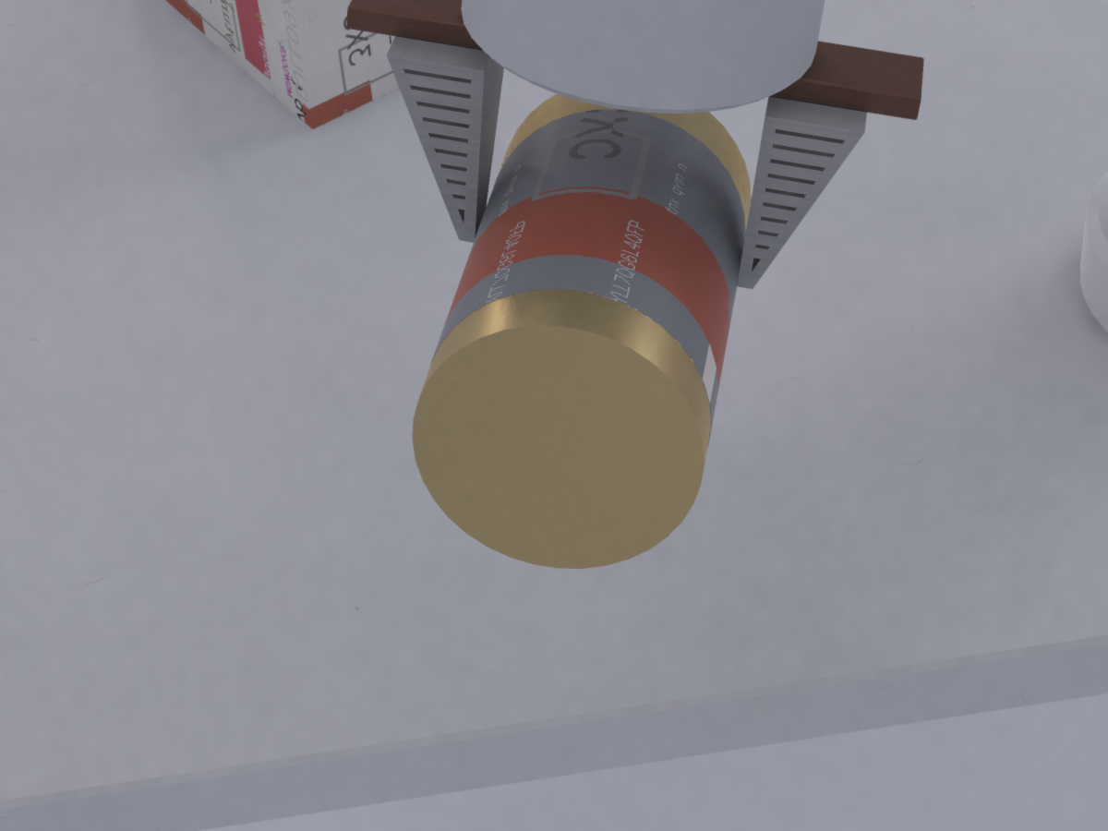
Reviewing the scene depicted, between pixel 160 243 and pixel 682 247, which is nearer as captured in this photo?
pixel 682 247

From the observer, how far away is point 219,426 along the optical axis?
0.92 m

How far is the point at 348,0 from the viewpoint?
1.01 metres

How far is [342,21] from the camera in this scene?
1017 mm

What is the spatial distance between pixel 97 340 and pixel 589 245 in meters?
0.43

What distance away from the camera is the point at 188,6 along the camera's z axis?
109.2 cm

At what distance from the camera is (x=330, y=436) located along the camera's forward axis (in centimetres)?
91.3

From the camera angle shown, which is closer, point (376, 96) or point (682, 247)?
point (682, 247)

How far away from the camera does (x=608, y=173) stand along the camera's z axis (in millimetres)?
596

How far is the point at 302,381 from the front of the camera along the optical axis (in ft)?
3.06

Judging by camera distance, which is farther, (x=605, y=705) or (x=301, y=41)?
(x=301, y=41)

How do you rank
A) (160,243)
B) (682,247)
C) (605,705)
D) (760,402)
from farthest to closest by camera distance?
(160,243) > (760,402) > (605,705) > (682,247)

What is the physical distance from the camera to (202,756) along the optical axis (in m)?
0.81

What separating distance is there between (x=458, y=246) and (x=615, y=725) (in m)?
0.24

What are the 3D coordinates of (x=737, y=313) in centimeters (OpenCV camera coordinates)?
(6.8, -3.8, 94.6)

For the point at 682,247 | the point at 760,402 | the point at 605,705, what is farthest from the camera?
the point at 760,402

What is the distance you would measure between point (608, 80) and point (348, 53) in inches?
19.29

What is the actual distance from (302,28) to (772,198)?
451 mm

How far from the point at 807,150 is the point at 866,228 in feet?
1.30

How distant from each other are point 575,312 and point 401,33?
3.53 inches

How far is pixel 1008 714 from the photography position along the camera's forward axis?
1.87 m

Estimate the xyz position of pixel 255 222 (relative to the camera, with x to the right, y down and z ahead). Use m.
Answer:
(-0.118, -0.076, 1.001)

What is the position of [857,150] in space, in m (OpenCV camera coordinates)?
(0.121, -0.105, 1.010)
